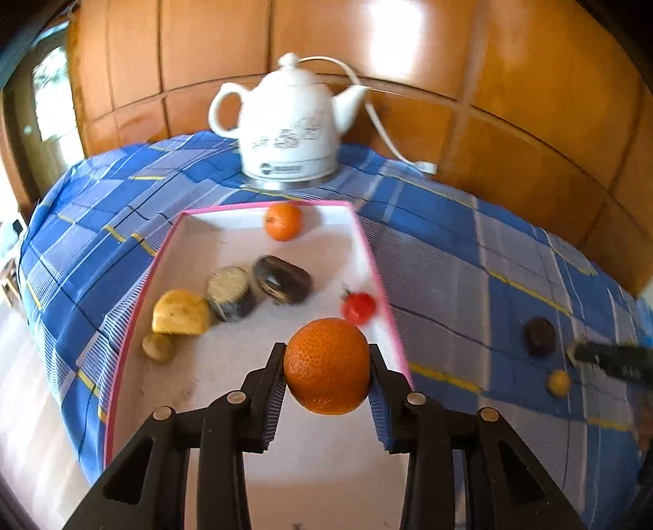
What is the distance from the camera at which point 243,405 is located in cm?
6.8

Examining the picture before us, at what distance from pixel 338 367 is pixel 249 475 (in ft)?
0.332

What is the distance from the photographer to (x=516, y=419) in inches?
5.45

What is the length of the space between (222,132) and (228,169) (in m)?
0.069

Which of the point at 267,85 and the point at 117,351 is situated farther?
the point at 267,85

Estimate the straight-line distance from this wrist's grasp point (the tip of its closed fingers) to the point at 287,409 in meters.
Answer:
0.051

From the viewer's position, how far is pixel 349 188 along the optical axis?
339mm

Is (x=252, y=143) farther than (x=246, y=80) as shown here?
No

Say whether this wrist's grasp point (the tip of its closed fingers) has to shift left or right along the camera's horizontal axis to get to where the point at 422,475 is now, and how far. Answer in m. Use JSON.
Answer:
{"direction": "right", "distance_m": 0.022}

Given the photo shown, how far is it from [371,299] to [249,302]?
0.089 m

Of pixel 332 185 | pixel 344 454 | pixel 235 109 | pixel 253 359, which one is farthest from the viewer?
pixel 235 109

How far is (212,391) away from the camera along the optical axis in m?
0.145

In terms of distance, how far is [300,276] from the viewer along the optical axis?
181mm

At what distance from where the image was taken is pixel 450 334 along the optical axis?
19.1 cm

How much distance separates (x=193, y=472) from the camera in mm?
105

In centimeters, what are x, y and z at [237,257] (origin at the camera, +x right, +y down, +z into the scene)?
(-8.3, -2.6, 22.9)

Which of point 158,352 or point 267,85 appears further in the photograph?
point 267,85

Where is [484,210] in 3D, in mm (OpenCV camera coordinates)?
(270, -124, 348)

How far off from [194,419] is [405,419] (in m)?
0.066

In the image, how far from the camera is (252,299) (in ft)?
0.605

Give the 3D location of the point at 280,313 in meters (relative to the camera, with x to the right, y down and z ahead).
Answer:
(-0.033, 0.022, 0.191)

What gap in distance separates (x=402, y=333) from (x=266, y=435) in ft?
0.487

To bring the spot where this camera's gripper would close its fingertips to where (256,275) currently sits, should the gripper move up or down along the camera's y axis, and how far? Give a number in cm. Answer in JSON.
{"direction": "up", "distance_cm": 4.1}

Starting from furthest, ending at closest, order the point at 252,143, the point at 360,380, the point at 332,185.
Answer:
the point at 332,185, the point at 252,143, the point at 360,380

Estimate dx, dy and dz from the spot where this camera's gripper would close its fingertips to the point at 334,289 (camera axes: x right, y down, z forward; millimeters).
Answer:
(9, -31, 80)

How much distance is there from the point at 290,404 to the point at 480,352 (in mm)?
162

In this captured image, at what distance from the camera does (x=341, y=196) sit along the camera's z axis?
316 millimetres
